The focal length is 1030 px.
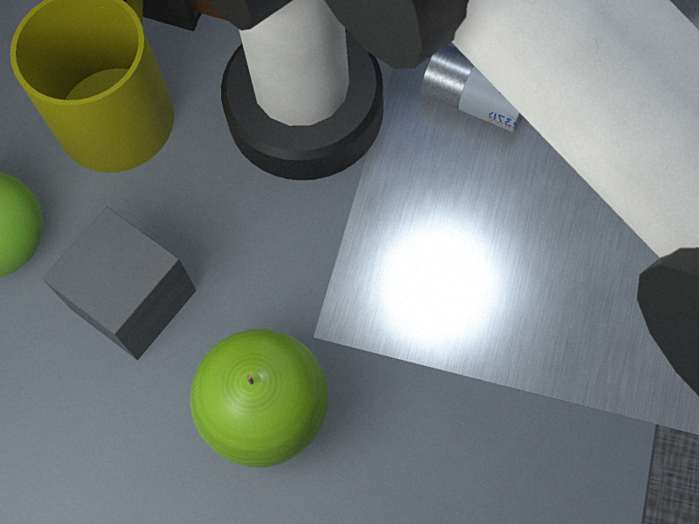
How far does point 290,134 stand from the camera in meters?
0.592

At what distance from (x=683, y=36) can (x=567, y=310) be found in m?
0.297

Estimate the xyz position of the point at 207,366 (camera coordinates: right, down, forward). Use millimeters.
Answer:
(-72, 53, 523)

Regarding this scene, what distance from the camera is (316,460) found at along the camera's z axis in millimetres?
561

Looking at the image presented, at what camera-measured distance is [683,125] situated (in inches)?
11.73

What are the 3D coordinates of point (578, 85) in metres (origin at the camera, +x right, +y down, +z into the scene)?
(0.067, -0.052, 0.304)

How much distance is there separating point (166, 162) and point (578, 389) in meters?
0.278

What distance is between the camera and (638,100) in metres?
0.299

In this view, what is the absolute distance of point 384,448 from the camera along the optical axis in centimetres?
56.2

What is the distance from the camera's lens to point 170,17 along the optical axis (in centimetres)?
65.4

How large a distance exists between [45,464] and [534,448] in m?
0.267

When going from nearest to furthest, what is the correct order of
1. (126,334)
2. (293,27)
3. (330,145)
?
(293,27) → (126,334) → (330,145)

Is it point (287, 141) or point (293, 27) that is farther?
point (287, 141)

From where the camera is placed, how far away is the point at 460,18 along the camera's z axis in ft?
1.023

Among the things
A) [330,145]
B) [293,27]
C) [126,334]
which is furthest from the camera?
[330,145]

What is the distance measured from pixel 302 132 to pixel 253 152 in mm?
32

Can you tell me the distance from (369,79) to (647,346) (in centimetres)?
22.0

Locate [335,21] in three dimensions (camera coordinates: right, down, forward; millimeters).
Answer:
(-7, -121, 521)

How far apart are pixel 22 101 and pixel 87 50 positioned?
2.33 inches

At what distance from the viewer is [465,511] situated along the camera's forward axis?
21.60 inches

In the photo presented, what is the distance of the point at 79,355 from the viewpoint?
1.929ft

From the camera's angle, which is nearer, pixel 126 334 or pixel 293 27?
pixel 293 27

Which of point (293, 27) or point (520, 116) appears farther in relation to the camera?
point (520, 116)
